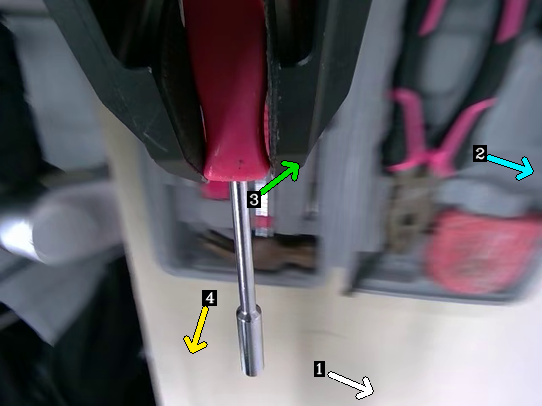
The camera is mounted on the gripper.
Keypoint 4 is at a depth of 0.281 m.
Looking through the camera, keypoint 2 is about 0.174 m away.
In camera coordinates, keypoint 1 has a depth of 0.282 m.
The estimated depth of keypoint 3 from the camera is 0.088 m.
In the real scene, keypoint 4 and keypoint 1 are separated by 0.156 m, point to point.
